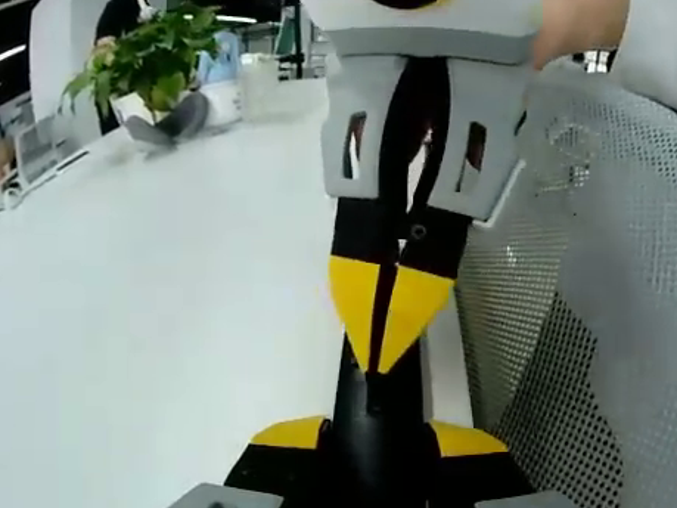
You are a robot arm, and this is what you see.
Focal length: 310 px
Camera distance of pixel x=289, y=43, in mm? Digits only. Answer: 1479
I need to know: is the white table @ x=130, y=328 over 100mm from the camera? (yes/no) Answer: Yes
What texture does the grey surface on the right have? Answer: It has a mesh texture full of small holes.
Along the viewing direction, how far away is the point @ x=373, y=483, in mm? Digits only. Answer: 84
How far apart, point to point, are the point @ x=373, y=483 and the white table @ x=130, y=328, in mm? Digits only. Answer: 178
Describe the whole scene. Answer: A gripper with yellow and black tips reaches down from the top toward a dark, elongated object, while another gripper's tips show at the bottom edge. A white table fills the left side, with a green potted plant at its far end. A grey mesh surface is on the right, and the background looks like an indoor workspace.
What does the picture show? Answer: Two grippers with yellow and black tips meet at a slim black object above a white table, with a potted plant in the background.
